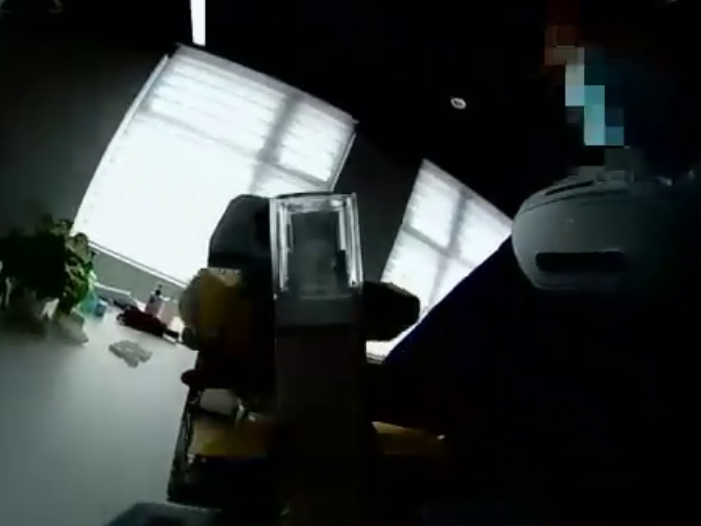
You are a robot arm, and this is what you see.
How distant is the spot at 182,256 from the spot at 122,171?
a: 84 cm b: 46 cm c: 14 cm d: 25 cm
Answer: a: 84 cm
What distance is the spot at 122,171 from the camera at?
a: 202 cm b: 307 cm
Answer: a: 202 cm
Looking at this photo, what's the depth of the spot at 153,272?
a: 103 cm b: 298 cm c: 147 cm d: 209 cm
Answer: d: 209 cm
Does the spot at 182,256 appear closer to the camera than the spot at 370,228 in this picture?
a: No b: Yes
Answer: b: Yes
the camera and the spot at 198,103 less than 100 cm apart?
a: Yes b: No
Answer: b: No
